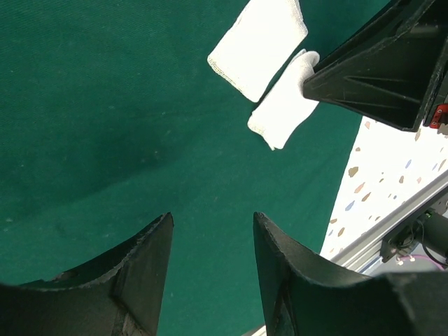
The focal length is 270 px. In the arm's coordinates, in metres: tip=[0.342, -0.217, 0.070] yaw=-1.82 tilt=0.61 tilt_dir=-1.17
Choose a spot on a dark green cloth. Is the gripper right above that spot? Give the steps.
Dark green cloth: at (123, 132)
Where the gripper would land: (177, 173)
Offset right in the picture ≈ -0.031 m
Offset up in the picture ≈ 0.036 m
Picture right, in the arm's axes = (cos(yaw), sin(yaw)) = (cos(-1.82), sin(-1.82)) = (-0.247, -0.969)
Picture up, in the arm's axes = (-sin(yaw), cos(yaw)) = (0.969, -0.247)
Move = offset right × picture right + offset up × picture up = -0.031 × (-0.247, -0.969) + 0.036 × (0.969, -0.247) = (0.043, 0.021) m
Target = tip + move = (0.342, -0.217) + (0.043, 0.021) = (0.385, -0.196) m
Distance to move = √(0.043² + 0.021²) = 0.048 m
Lined up (within 0.02 m)? 0.048 ≥ 0.02, so no
